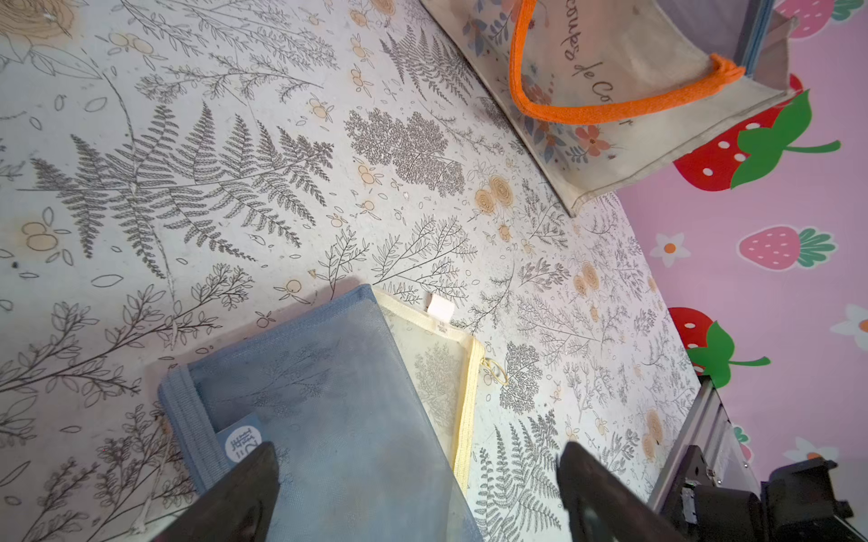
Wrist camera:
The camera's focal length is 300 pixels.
Query: Checking: how far is the canvas bag at [607, 53] from my camera right now? No need to be exact.
Result: Maybe 27 centimetres.
Query: Say how far the tool tip is from the orange handle at [586, 115]. No need to be exact.
Result: 33 centimetres, roughly.
Query: need the TCP aimed at the canvas bag at [607, 53], camera frame up or down?
Result: Direction: up.
Query: The small round label at [242, 441]: nearer than 20 centimetres to the end effector's fingertips? (Y/N)
Result: Y
